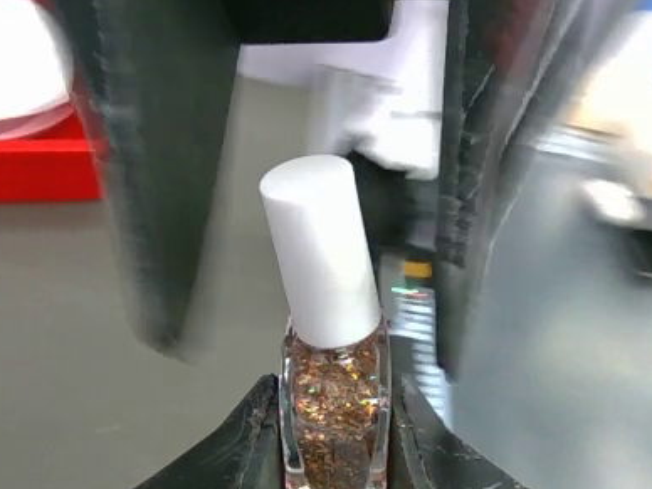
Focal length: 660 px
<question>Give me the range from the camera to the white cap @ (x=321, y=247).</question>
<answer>It's 106 mm away.</answer>
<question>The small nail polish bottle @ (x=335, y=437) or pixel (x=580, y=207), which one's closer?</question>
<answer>The small nail polish bottle @ (x=335, y=437) is nearer.</answer>
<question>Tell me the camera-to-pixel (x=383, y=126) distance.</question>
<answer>Close to 504 mm.</answer>
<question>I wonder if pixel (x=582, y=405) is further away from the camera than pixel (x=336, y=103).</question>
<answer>no</answer>
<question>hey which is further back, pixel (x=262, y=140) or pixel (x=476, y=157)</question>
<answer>Pixel (x=262, y=140), by depth.</answer>
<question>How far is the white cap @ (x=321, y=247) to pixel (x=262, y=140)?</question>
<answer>Approximately 628 mm.</answer>
